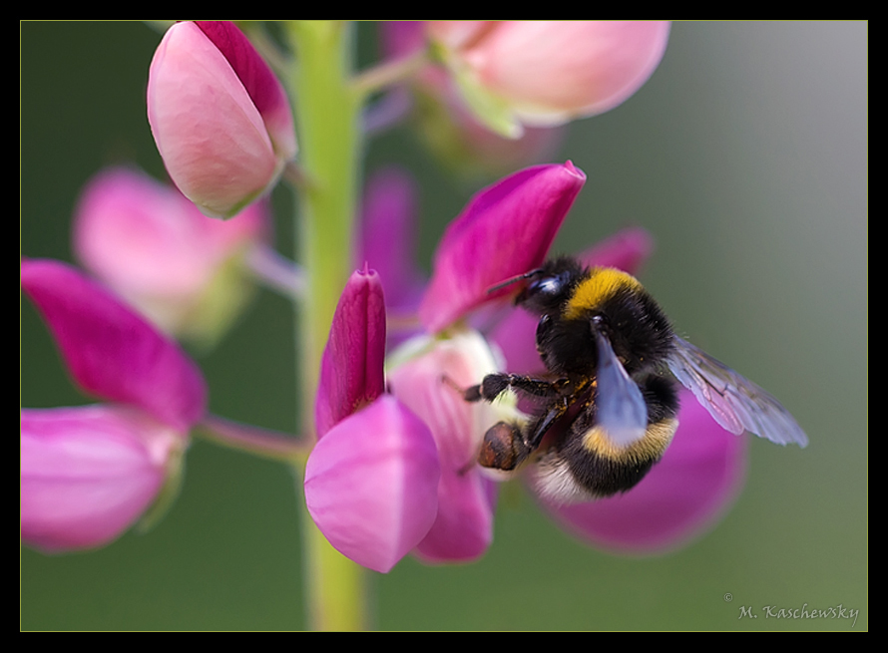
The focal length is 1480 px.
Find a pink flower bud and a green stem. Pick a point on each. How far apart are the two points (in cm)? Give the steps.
Pink flower bud: at (551, 65), depth ≈ 10.0 cm
Green stem: at (327, 270), depth ≈ 10.4 cm
Difference in the image plane ≈ 2.1 cm
Depth difference = 10.4 − 10.0 = 0.4 cm
Distance = √(difference in the image plane² + depth difference²) = √(2.1² + 0.4²) = 2.1 cm
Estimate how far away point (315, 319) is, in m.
0.105
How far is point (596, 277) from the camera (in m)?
0.092
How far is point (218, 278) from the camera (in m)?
0.126
